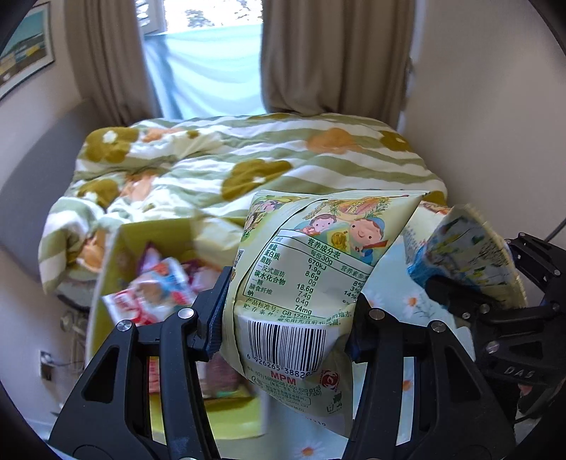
Input: Looking at this photo, what's the depth of the spot at pixel (211, 99)? [meters] Round it. Answer in a sentence.
Output: It's 1.27 meters away.
Input: Tell me the distance from the viewpoint to the spot at pixel (382, 61). [meters] Round it. Tell me briefly.
Output: Looks like 0.99 meters.
Input: In this image, which is closer: the spot at pixel (198, 147) or the spot at pixel (234, 97)? Answer in a sentence.
Output: The spot at pixel (198, 147) is the nearer one.
Input: distance from the spot at pixel (234, 97) to the spot at pixel (130, 108)? [meters] Round it. Tell me briefly.
Output: Close to 0.71 meters.
Input: Who's closer to the camera, the spot at pixel (323, 187) or the spot at pixel (282, 83)? Answer in a sentence.
Output: The nearer one is the spot at pixel (323, 187).
